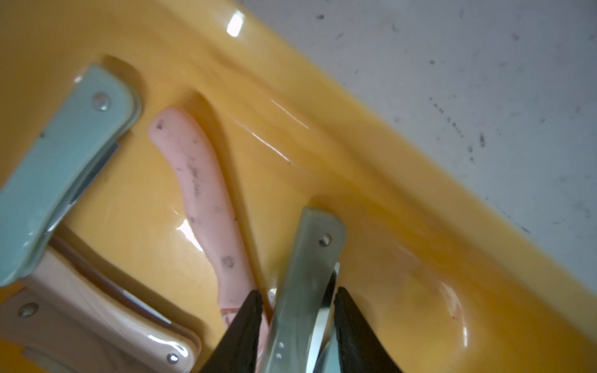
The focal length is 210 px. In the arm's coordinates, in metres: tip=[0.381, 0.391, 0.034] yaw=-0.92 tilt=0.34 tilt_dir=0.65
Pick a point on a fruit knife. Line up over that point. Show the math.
Fruit knife: at (307, 274)
Going straight down, the gripper lands at: (296, 303)
Gap right in the image ≈ 0.005 m
Gap up in the image ≈ 0.016 m
Image right, in the arm's axes = (cos(yaw), sin(yaw)) = (cos(-0.92), sin(-0.92)) = (0.606, -0.796)
Image up, in the arm's axes = (-sin(yaw), cos(yaw)) = (0.796, 0.606)
Move = gap right · image right + gap up · image up = 0.005 · (0.606, -0.796) + 0.016 · (0.796, 0.606) = (0.016, 0.006) m
New position = tip + move = (0.381, 0.391) + (0.016, 0.006) = (0.397, 0.397) m
Distance to move = √(0.016² + 0.006²) = 0.017 m
Lined up to begin with (within 0.02 m)? 0.017 < 0.02, so yes
